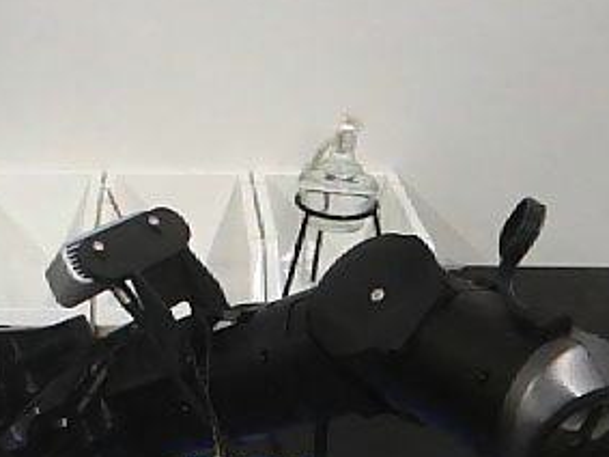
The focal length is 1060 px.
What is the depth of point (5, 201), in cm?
114.2
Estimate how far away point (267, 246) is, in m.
0.974
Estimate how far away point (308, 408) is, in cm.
44.6
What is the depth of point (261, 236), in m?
0.991
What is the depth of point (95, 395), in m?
0.508
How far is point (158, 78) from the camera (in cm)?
110.0
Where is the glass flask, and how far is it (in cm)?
(341, 186), 101.4 cm
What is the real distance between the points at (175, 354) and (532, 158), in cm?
78.0
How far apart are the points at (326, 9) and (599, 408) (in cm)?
79.3
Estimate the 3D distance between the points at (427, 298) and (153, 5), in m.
0.735
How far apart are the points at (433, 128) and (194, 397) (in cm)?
72.5
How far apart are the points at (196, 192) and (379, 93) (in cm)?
21.7
